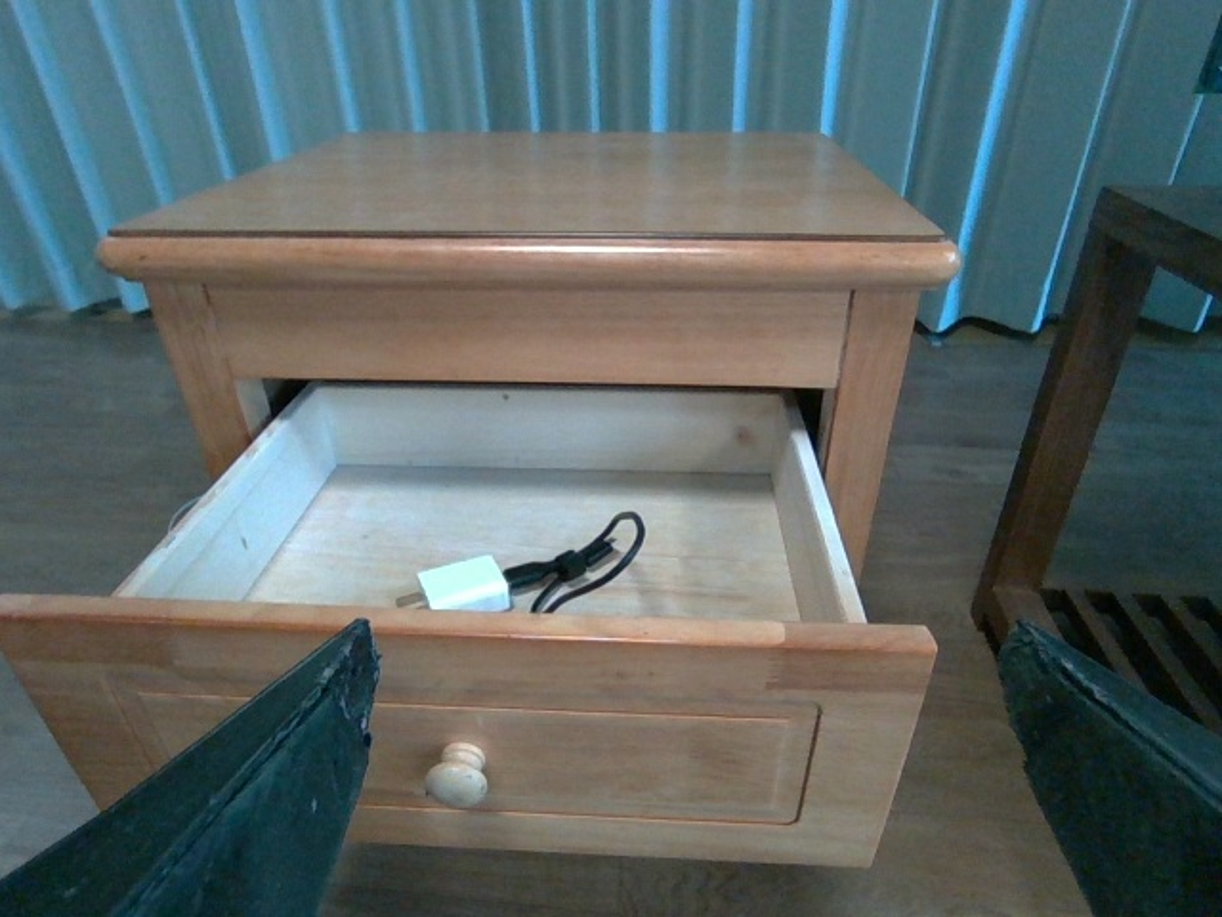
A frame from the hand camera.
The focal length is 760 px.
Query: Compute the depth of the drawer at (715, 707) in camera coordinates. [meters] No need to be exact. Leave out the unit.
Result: 0.30
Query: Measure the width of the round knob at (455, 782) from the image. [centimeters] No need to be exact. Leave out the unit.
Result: 2
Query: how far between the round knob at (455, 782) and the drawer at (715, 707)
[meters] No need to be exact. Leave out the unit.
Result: 0.11
